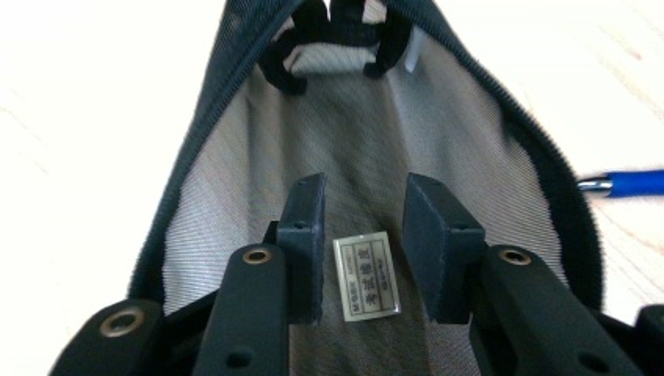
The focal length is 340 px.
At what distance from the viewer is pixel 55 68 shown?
178 millimetres

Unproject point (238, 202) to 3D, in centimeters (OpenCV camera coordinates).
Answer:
(-4.2, 0.7, 15.5)

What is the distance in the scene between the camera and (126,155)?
0.164 meters

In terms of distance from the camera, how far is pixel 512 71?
0.170 m

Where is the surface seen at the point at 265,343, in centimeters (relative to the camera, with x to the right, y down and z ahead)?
(-1.0, 2.3, 5.0)

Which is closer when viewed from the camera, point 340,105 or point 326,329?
point 326,329

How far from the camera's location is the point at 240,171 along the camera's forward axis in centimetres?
15.9

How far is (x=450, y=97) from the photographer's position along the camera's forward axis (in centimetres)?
16.1

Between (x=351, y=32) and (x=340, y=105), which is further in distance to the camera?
(x=340, y=105)

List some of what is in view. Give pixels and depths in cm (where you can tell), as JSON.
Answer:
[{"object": "open black mesh pencil pouch", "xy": [368, 141]}, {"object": "blue pen", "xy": [622, 182], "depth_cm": 14.5}]

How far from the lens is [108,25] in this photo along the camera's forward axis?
18.3 cm

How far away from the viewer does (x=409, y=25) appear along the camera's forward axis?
13.1 centimetres

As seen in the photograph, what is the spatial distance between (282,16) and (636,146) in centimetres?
17.0

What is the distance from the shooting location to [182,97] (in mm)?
171

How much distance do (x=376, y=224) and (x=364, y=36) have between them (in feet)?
0.265

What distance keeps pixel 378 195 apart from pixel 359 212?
1.2cm

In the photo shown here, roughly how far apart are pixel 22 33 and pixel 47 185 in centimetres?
9.1
